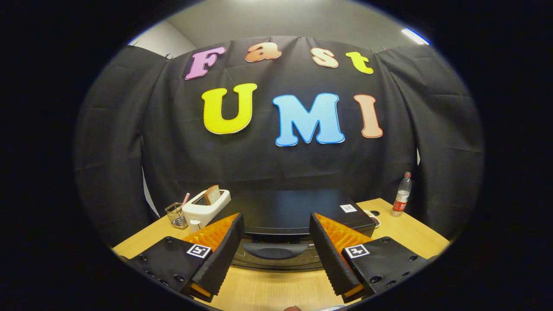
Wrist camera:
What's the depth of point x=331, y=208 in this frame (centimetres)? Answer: 28.4 cm
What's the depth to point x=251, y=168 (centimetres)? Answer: 69.6 cm
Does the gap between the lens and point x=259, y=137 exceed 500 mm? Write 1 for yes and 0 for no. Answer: 1
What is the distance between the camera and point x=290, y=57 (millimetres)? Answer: 666 mm
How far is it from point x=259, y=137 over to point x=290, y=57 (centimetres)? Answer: 64.9 cm
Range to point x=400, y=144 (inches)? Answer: 25.4 in
